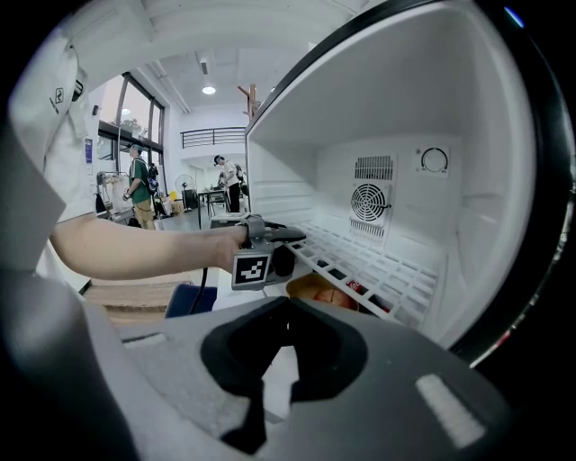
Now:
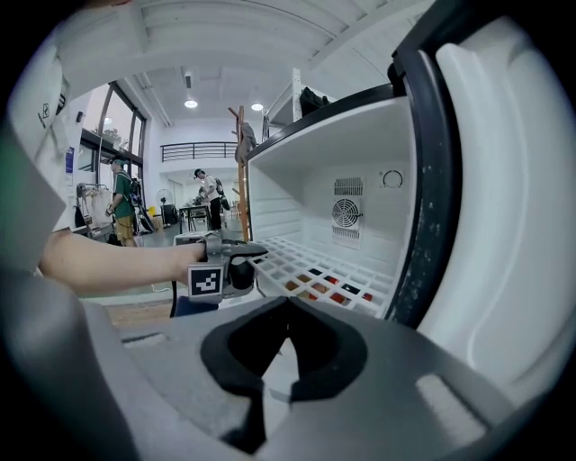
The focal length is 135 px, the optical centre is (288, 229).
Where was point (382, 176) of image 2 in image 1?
[419, 154]
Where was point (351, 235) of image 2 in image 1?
[374, 232]
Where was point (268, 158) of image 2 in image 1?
[268, 128]
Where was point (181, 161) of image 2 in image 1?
[201, 147]
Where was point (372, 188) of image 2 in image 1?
[405, 171]
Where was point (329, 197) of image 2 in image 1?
[348, 181]
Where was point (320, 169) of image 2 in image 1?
[338, 146]
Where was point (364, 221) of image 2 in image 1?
[392, 214]
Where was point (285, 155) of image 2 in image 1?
[288, 122]
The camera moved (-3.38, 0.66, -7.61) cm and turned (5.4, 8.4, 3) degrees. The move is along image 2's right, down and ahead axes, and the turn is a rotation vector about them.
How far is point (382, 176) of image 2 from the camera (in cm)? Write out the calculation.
In image 1: (419, 154)
Lens distortion: too large to triangulate
Depth by eye: about 27.5 cm
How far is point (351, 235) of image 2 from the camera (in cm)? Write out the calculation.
In image 1: (374, 232)
Lens distortion: too large to triangulate
Depth by eye: about 37.4 cm
